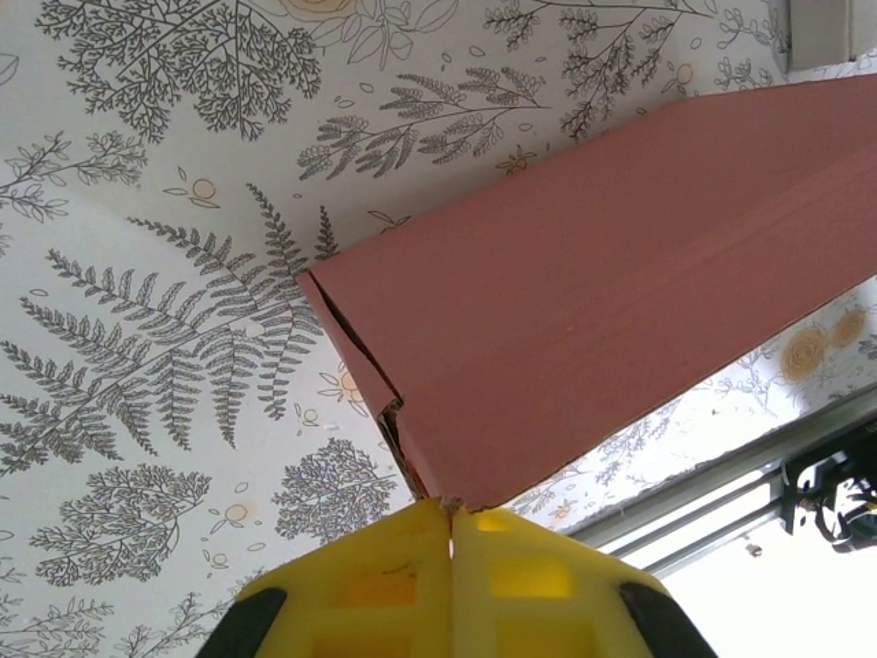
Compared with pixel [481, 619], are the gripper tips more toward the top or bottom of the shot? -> Top
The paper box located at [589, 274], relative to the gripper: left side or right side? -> Right
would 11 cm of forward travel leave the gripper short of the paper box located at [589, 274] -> No
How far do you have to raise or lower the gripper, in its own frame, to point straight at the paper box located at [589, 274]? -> Up 2.8 cm
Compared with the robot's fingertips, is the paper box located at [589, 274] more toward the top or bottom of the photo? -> Top
